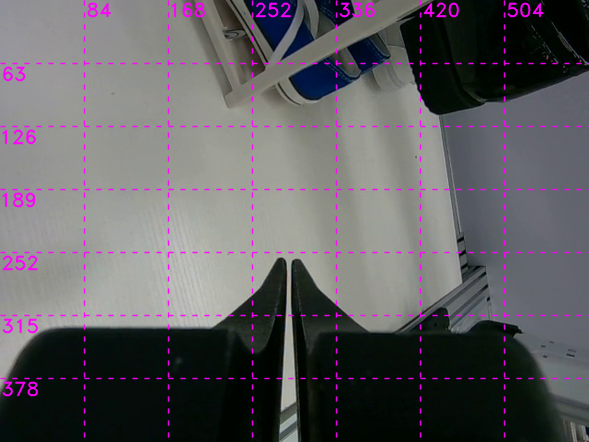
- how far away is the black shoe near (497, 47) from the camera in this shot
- Around 0.249 metres.
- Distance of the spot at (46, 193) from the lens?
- Around 0.279 metres.
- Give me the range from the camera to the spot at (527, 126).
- Around 0.694 metres.
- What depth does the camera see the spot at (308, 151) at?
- Around 0.470 metres.
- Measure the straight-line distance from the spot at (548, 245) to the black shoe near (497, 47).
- Around 0.619 metres.
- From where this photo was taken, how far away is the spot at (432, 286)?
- Around 0.663 metres.
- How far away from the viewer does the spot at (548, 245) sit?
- Around 0.719 metres.
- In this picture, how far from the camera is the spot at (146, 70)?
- Around 0.334 metres.
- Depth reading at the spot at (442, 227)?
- Around 0.701 metres.
